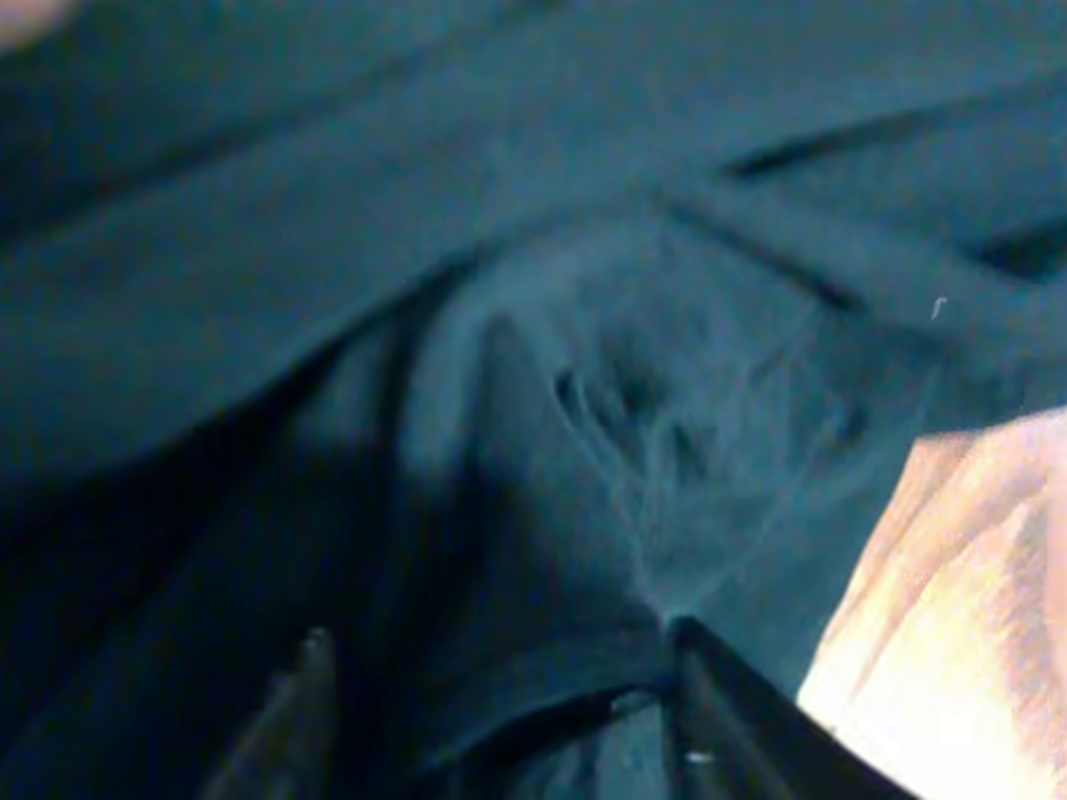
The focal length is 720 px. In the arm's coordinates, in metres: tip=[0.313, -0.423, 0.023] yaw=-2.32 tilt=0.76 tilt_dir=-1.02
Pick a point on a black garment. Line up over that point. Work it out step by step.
Black garment: pixel (421, 325)
Where the gripper would land: (476, 656)
Gap right in the picture ≈ -0.008 m
Gap up in the picture ≈ 0.046 m
Picture right, in the arm's axes = (cos(yaw), sin(yaw)) = (cos(-2.32), sin(-2.32)) = (-0.681, -0.732)
Picture up, in the arm's axes = (-sin(yaw), cos(yaw)) = (0.732, -0.681)
Move = gap right × picture right + gap up × picture up = -0.008 × (-0.681, -0.732) + 0.046 × (0.732, -0.681) = (0.039, -0.025) m
Goal = tip + move = (0.313, -0.423) + (0.039, -0.025) = (0.352, -0.448) m
Length of the move = √(0.039² + (-0.025)²) = 0.046 m
Lined up before the move (within 0.02 m)? 0.046 ≥ 0.02, so no
